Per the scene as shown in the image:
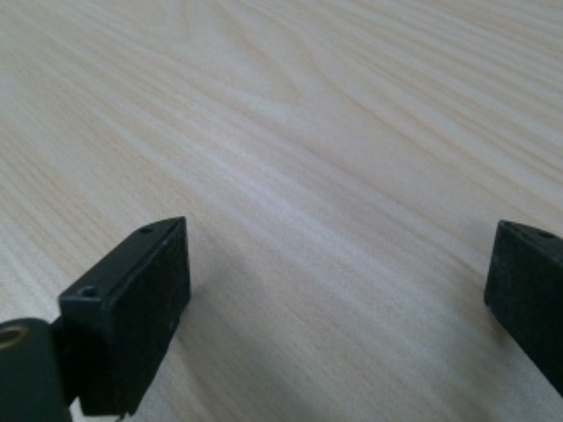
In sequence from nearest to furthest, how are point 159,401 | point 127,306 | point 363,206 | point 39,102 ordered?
1. point 127,306
2. point 159,401
3. point 363,206
4. point 39,102

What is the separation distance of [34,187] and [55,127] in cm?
2.5

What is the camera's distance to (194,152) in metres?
0.129

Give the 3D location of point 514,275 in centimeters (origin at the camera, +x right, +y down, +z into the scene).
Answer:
(5.0, 1.4, 7.9)

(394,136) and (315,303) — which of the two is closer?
(315,303)

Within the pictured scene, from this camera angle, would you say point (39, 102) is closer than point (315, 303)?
No

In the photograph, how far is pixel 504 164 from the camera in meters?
0.122

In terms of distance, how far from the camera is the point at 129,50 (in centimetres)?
15.4

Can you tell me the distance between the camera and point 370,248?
0.110 metres

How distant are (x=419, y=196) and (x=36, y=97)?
5.54 inches

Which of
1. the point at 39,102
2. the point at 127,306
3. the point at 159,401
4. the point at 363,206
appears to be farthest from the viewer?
the point at 39,102

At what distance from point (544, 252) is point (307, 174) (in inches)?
2.76

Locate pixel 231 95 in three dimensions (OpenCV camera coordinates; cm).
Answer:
(-1.8, -4.2, 14.0)

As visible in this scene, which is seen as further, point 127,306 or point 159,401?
point 159,401

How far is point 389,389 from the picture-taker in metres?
0.093

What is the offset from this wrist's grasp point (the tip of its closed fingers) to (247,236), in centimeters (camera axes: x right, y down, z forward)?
(-2.4, 0.1, 0.2)

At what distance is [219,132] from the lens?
0.133m

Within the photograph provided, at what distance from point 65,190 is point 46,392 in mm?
92

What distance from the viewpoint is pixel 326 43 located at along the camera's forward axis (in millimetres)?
152

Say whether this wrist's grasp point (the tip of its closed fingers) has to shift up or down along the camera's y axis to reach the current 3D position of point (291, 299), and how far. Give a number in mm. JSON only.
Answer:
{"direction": "down", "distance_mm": 18}

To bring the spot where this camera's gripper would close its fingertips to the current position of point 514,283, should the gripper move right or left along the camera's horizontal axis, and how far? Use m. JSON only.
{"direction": "right", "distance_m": 0.035}

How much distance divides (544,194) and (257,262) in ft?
0.303

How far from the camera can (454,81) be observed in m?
0.140

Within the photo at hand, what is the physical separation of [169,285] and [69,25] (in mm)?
141

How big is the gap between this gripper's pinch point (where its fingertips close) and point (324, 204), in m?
0.010

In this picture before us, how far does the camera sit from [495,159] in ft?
0.404

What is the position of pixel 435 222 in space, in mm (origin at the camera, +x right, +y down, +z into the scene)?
(47, 3, 114)
